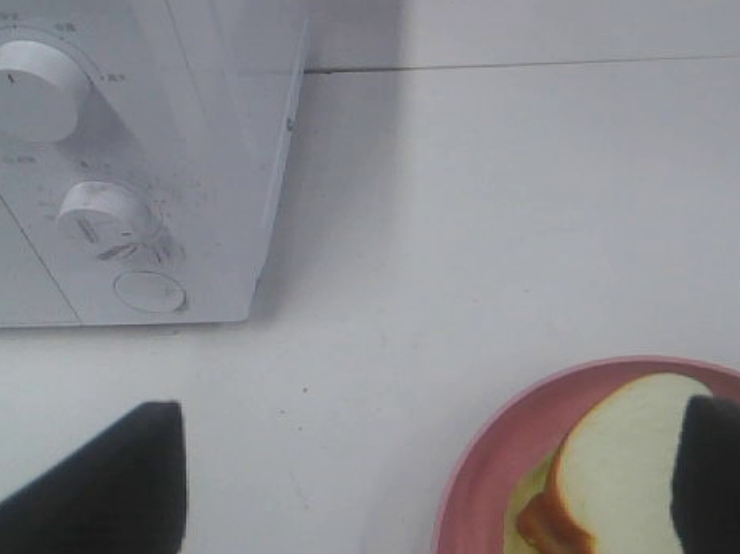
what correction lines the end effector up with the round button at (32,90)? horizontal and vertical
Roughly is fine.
143 mm left, then 20 mm up
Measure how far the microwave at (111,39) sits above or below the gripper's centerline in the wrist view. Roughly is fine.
37 mm up
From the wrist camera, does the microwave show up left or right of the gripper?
left
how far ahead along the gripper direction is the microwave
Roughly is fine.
211 mm
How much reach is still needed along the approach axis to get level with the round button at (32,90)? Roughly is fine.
201 mm
